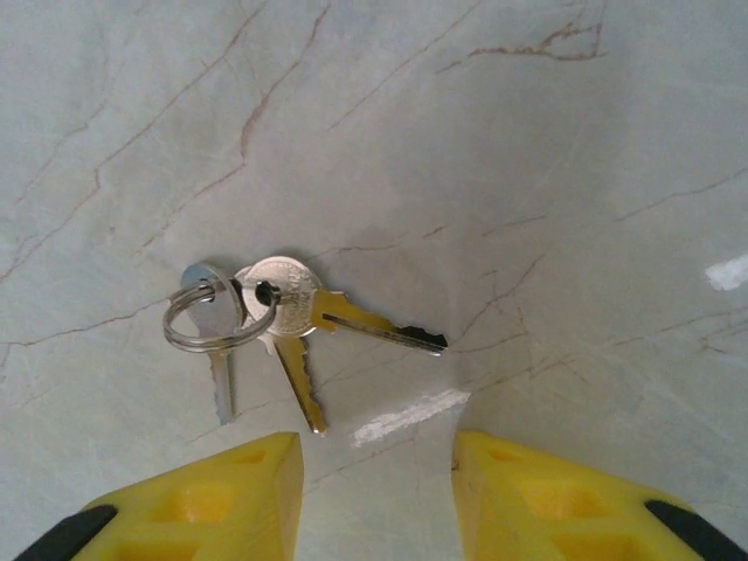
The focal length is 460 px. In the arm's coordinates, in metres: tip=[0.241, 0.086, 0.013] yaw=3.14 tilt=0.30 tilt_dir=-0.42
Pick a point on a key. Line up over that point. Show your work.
Key: pixel (219, 316)
Spot straight below the gripper: (381, 442)
Error right in the picture: about -0.035 m
Error up in the picture: about 0.026 m
Picture right, in the arm's axes = (cos(yaw), sin(yaw)) = (cos(3.14), sin(3.14)) = (-1.000, 0.002)
Picture up, in the arm's axes = (-sin(yaw), cos(yaw)) = (-0.002, -1.000)
Move = error right * picture right + error up * picture up = -0.035 * (-1.000, 0.002) + 0.026 * (-0.002, -1.000) = (0.035, -0.026) m
Target = tip + move = (0.241, 0.086) + (0.035, -0.026) = (0.276, 0.060) m
Distance to move = sqrt(0.035^2 + (-0.026)^2) = 0.044 m
Already lined up (within 0.02 m)? 0.044 >= 0.02, so no
